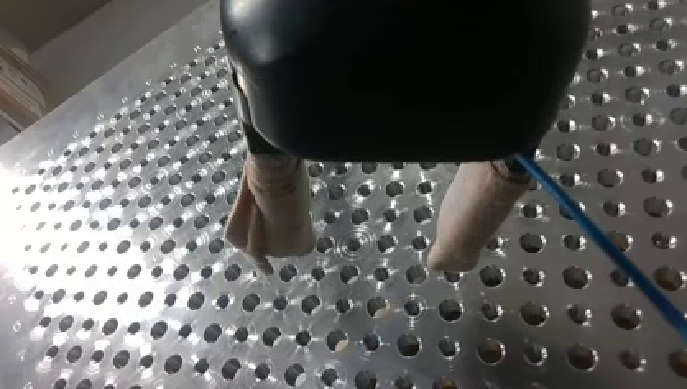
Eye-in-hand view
farther from camera: the surface at <620, 189> than the surface at <82, 302>? True or false? Answer: false
What's farther from the viewpoint: the surface at <51, 20> or the surface at <314, 202>? Answer: the surface at <51, 20>
How much farther away does the surface at <28, 171> sit than the surface at <605, 115>? Answer: 5.0 inches
Estimate the distance from the camera to the surface at <316, 186>. Answer: 9.4 inches
